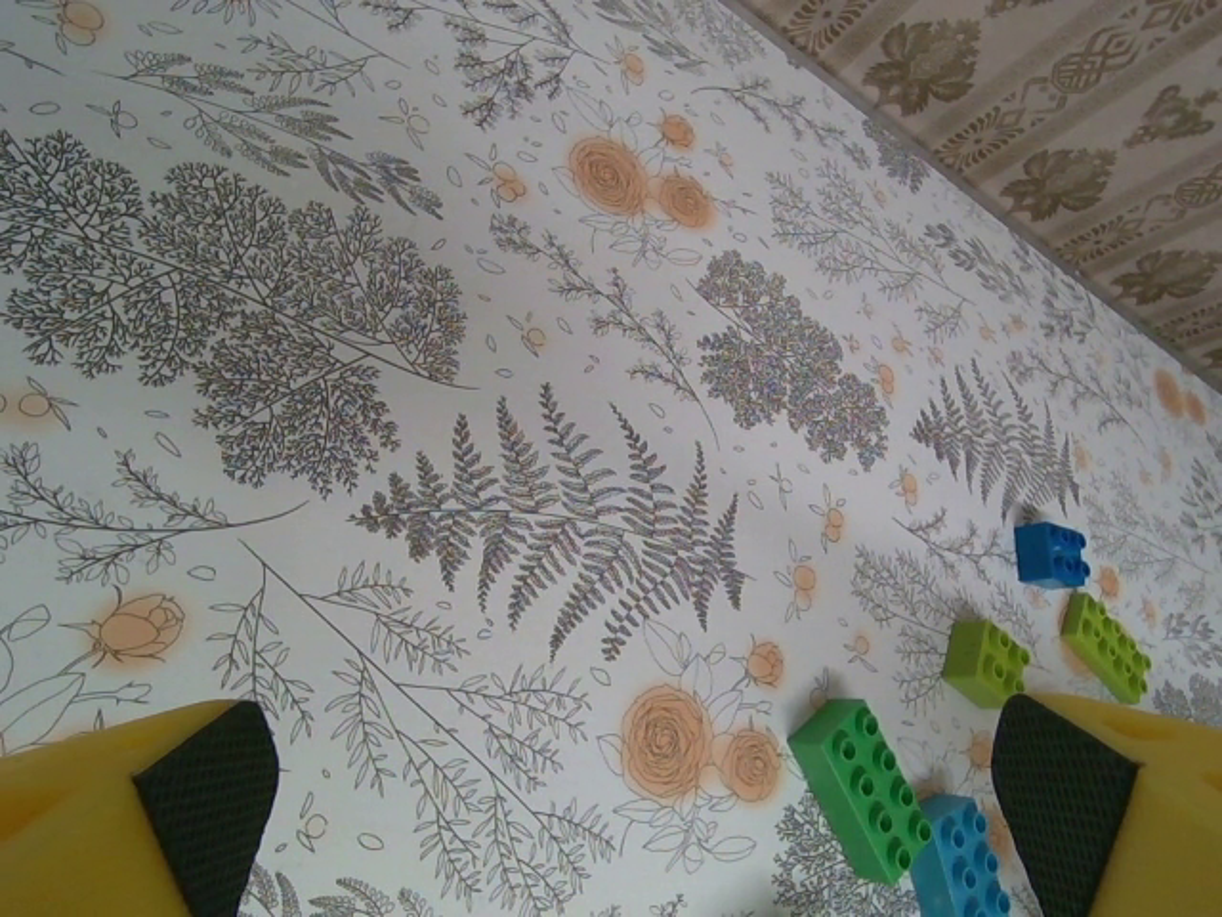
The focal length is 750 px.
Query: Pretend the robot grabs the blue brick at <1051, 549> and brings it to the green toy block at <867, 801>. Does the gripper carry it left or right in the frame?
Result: Left
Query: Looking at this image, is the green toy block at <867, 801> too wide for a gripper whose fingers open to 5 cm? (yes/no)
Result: No
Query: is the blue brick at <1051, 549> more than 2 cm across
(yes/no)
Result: Yes
